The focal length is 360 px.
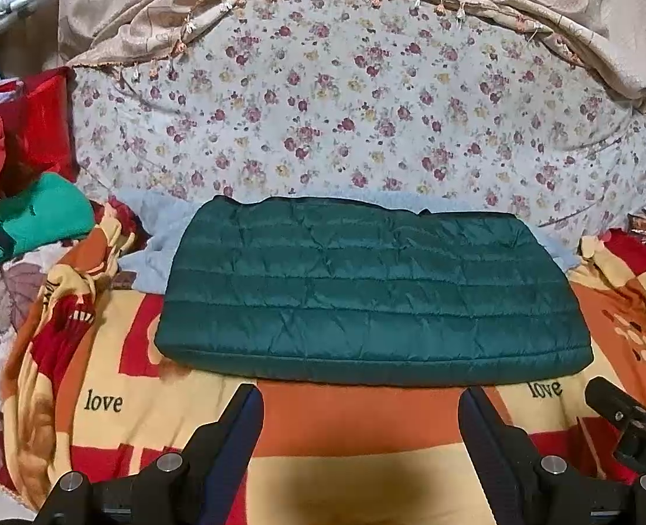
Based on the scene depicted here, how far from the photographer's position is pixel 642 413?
0.11m

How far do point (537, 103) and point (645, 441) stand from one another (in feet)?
2.49

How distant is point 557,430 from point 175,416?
15.12 inches

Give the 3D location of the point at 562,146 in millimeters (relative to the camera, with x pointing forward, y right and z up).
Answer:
(662, 531, 284)

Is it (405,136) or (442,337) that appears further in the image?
(405,136)

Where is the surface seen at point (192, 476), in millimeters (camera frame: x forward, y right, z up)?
(69, -32, -48)

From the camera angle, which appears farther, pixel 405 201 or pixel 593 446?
pixel 405 201

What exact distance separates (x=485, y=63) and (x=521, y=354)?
608mm

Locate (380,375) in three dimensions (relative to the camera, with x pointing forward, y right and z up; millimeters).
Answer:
(314, 52, -103)

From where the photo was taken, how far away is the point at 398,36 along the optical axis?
0.61m

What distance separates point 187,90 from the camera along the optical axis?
0.65 m

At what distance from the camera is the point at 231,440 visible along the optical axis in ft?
0.28

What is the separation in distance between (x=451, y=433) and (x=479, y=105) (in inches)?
24.60

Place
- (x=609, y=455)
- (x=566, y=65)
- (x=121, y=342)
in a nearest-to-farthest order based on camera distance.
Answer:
(x=609, y=455) < (x=121, y=342) < (x=566, y=65)

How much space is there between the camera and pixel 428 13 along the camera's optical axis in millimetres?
597

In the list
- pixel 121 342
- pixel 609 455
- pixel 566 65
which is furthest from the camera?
pixel 566 65

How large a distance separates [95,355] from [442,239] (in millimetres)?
444

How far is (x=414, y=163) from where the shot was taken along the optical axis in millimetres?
646

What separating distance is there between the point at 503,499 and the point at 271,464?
0.837ft

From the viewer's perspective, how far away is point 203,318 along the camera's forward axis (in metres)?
0.31

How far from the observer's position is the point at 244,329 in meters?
0.30

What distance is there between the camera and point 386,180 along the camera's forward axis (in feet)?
2.12
